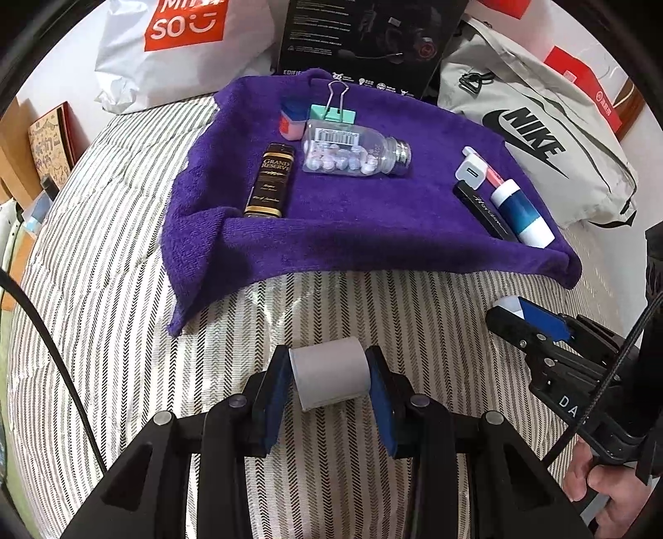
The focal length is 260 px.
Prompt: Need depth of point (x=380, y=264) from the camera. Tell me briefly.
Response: Its depth is about 147 mm.

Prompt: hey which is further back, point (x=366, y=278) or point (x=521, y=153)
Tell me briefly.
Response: Point (x=521, y=153) is the more distant one.

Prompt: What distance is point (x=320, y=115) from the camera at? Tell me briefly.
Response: Estimated at 191 mm.

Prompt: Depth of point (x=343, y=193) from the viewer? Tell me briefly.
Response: Estimated at 173 mm.

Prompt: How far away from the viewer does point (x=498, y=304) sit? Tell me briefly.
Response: The camera is 153 mm from point (x=498, y=304).

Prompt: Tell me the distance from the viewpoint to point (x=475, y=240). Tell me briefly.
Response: 136 mm.

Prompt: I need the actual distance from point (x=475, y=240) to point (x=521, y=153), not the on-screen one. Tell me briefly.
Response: Looks like 252 mm.

